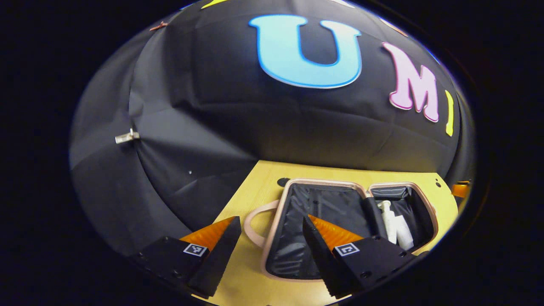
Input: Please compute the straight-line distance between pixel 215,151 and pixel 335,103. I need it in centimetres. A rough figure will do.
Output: ~45 cm.
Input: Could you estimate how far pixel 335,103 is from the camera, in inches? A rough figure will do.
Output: ~13 in.
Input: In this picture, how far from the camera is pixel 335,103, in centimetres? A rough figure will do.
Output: ~33 cm.
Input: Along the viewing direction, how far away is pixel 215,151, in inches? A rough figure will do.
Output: ~19 in.
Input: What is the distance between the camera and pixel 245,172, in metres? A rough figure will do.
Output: ~0.57 m.
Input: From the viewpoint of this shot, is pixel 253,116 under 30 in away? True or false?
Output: True.
